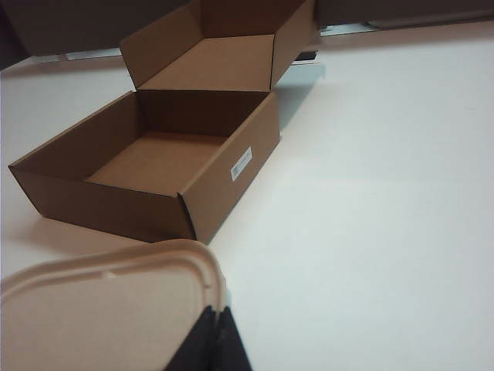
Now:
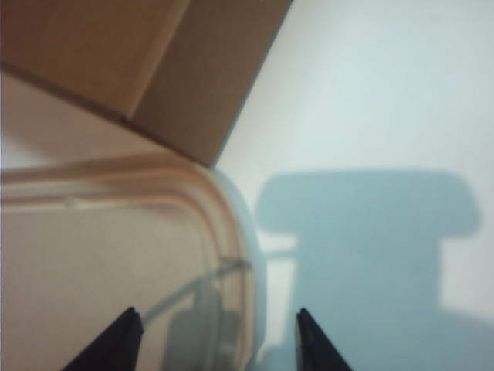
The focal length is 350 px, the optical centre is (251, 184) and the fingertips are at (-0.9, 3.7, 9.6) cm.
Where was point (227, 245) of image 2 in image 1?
[209, 279]
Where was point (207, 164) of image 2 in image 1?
[203, 242]
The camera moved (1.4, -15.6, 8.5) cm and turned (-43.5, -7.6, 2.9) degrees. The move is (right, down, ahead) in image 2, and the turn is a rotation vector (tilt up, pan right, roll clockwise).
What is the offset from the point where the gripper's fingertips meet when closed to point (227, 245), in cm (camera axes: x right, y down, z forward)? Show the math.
Match in image 1: (209, 279)
Lens distortion: small
With the camera's turn undone = (209, 279) rotated by (43.5, 7.6, -2.9) degrees = (254, -4)
Disparity in y = -4 - 245 = -249 px
Pixels from centre = -4 - 184 = -188 px
Depth = (focal length * move down - pixels from centre * move ahead) / disparity = (350 * (-15.6) - (-188) * 8.5) / (-249) = (-5460 - (-1598)) / (-249) = -3862 / (-249) = 15.5 cm
Right of the camera = (x - centre x) * depth / focal length = (227 - 251) * 15.5 / 350 = -1.1 cm
Down from the camera = (y - centre y) * depth / focal length = (245 - 184) * 15.5 / 350 = 2.7 cm
Offset = (right, down, depth) - fingertips = (-1.1, 2.7, 15.5) - (-0.9, 3.7, 9.6) = (-0.2, -1.0, 5.9) cm
Would the fingertips close on that exact spot? no
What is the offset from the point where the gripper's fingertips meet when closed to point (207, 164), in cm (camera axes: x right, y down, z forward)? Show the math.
Match in image 1: (203, 242)
Lens distortion: small
With the camera's turn undone = (203, 242) rotated by (43.5, 7.6, -2.9) degrees = (243, -51)
Disparity in y = -51 - 164 = -215 px
Pixels from centre = -51 - 184 = -235 px
Depth = (focal length * move down - pixels from centre * move ahead) / disparity = (350 * (-15.6) - (-235) * 8.5) / (-215) = (-5460 - (-1997.5)) / (-215) = -3462.5 / (-215) = 16.1 cm
Right of the camera = (x - centre x) * depth / focal length = (207 - 251) * 16.1 / 350 = -2.0 cm
Down from the camera = (y - centre y) * depth / focal length = (164 - 184) * 16.1 / 350 = -0.9 cm
Offset = (right, down, depth) - fingertips = (-2.0, -0.9, 16.1) - (-0.9, 3.7, 9.6) = (-1.1, -4.6, 6.5) cm
Would the fingertips close on that exact spot? no
